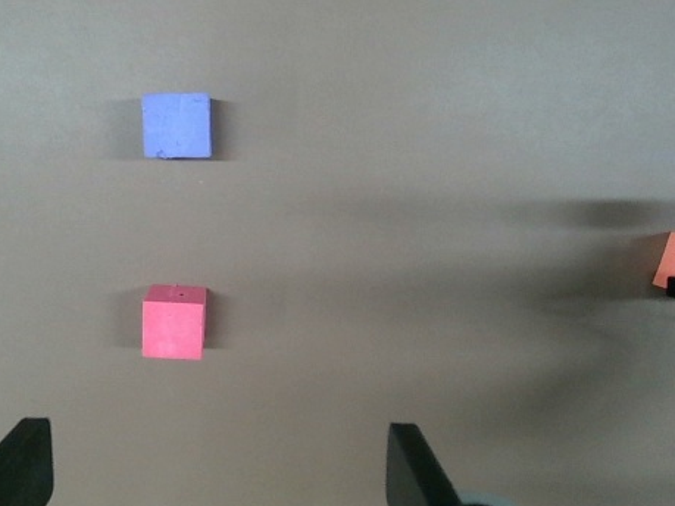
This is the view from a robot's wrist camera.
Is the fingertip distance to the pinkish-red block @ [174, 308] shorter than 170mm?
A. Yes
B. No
B.
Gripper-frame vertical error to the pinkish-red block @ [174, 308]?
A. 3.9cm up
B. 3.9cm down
B.
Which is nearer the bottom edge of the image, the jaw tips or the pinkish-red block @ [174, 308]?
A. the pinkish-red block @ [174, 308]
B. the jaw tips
B.
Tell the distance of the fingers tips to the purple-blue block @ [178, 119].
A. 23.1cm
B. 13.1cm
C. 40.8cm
C.
